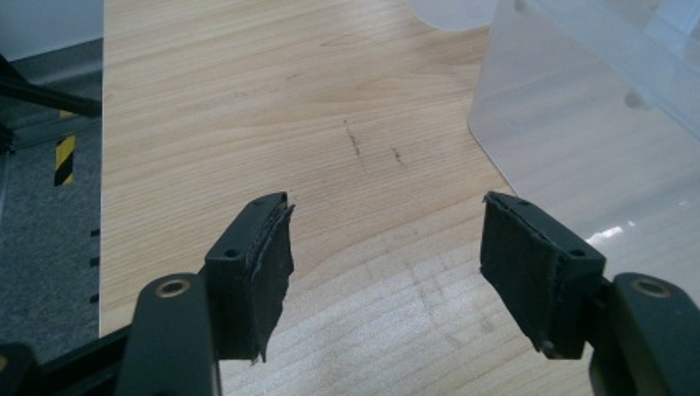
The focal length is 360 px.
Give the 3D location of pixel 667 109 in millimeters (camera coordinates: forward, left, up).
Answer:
(100, -89, 25)

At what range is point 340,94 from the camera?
239mm

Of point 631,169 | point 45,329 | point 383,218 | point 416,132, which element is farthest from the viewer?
point 45,329

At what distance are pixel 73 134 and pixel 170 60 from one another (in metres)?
1.05

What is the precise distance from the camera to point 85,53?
1197mm

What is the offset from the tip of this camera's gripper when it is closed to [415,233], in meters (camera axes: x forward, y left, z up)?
(0.070, -0.023, -0.011)

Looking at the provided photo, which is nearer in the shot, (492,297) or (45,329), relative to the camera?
(492,297)

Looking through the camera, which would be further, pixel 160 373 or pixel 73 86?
pixel 73 86

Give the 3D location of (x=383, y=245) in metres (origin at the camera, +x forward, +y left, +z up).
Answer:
(0.181, -0.017, -0.024)

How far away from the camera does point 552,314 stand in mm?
73

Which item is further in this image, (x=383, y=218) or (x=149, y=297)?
(x=383, y=218)

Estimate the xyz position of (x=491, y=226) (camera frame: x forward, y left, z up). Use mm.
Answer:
(100, -39, -8)

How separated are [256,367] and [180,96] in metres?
0.19

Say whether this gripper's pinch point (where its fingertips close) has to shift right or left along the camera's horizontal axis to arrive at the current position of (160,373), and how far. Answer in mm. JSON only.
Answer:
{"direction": "left", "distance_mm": 36}

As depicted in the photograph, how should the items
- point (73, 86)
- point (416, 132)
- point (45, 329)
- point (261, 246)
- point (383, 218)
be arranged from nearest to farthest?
point (261, 246) < point (383, 218) < point (416, 132) < point (45, 329) < point (73, 86)

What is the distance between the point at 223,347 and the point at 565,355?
0.07 metres

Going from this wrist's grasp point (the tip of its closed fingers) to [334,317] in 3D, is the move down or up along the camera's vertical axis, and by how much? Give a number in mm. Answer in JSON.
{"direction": "down", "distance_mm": 48}

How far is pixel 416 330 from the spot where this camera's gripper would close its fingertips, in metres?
0.07

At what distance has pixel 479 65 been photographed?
0.25 meters

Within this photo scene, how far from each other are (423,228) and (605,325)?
12.0 cm

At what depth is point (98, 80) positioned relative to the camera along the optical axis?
1196 mm

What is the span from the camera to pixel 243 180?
0.21 meters

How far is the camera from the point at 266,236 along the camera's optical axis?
83 mm

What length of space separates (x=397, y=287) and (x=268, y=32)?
8.81 inches

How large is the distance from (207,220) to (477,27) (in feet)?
0.77

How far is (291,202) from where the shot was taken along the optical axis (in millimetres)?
198

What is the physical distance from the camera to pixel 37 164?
1004 mm
